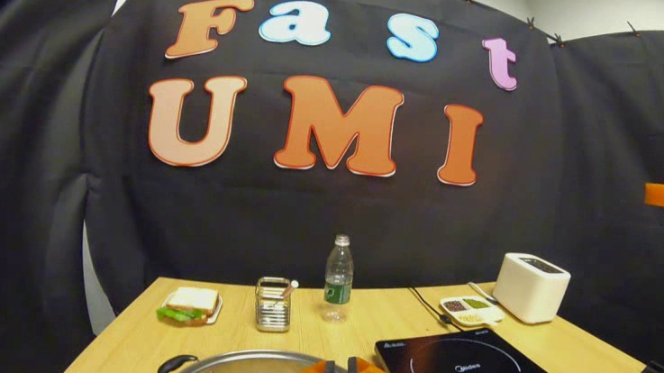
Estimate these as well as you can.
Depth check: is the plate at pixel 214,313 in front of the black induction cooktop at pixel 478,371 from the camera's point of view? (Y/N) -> N
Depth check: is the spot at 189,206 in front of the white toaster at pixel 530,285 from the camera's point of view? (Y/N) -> N
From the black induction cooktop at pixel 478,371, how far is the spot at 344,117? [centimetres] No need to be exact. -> ~78 cm
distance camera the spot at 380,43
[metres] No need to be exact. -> The depth is 0.81 m.
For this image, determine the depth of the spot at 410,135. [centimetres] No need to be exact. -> About 85 cm from the camera.
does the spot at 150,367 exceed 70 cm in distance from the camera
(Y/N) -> N
